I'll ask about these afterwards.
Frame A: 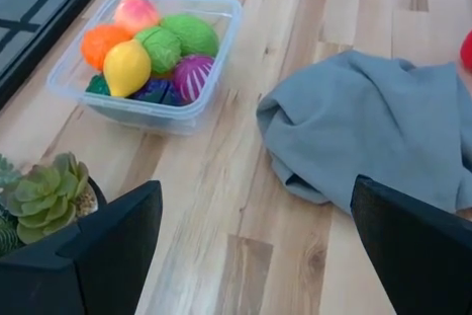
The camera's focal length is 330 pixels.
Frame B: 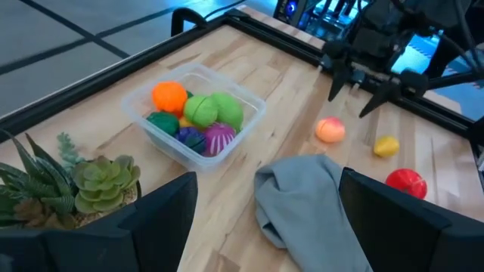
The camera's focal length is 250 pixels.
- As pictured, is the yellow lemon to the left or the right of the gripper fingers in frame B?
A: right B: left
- A
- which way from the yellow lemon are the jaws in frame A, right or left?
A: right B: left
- A
